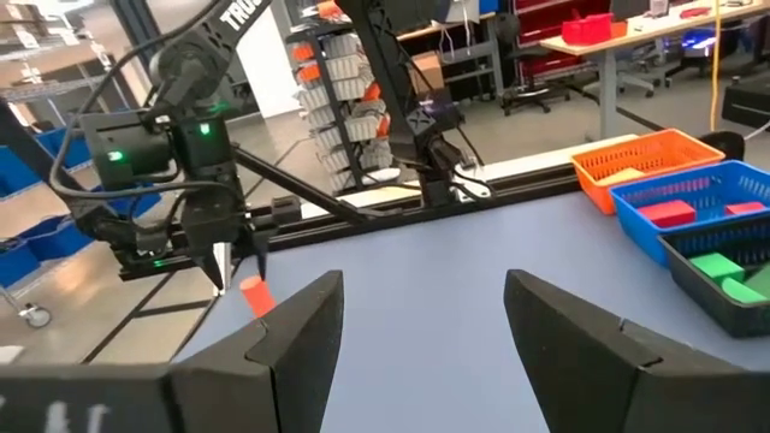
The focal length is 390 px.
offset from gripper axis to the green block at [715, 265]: right: 30 cm and down: 11 cm
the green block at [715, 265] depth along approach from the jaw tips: 23 cm
